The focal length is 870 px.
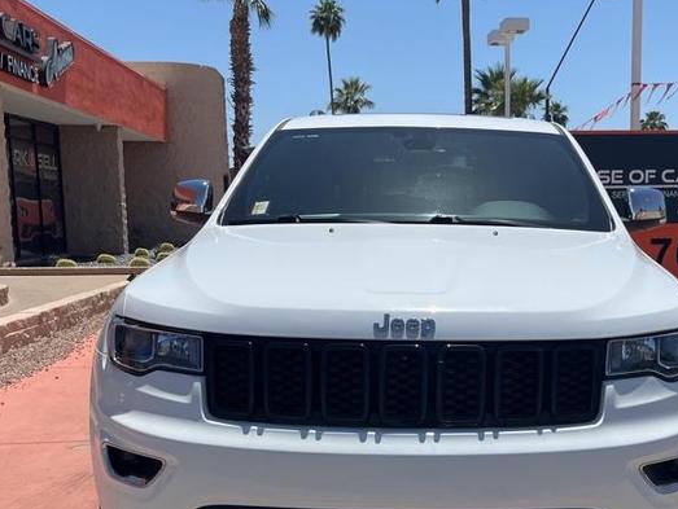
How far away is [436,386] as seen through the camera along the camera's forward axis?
2381mm

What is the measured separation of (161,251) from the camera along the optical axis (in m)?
20.5

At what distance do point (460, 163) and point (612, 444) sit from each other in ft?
6.60

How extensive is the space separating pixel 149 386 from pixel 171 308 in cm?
23

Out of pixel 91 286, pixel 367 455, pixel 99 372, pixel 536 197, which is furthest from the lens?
pixel 91 286

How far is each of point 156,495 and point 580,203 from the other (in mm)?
2221

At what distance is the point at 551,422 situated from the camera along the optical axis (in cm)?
235

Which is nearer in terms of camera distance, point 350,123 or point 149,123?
point 350,123

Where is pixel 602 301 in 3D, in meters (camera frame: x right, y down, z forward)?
(0.78, 0.14, 2.51)

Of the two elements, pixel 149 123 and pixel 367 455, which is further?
pixel 149 123

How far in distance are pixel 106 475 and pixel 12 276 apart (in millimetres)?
13386

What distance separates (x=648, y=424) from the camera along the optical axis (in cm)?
233

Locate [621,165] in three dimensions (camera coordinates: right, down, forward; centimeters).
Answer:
(282, -90, 851)

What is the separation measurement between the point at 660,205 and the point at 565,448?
2.11m

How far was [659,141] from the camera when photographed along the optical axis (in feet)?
28.0

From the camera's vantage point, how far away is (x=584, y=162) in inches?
158

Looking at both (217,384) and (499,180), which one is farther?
(499,180)

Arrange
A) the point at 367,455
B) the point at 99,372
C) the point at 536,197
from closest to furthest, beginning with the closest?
the point at 367,455
the point at 99,372
the point at 536,197

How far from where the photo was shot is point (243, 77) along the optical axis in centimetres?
2874

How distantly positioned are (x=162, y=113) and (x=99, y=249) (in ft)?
18.4

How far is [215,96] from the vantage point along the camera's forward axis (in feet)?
89.5

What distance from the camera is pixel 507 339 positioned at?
2.38 m

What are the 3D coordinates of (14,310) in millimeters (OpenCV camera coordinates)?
(-3727, 666, 10520)
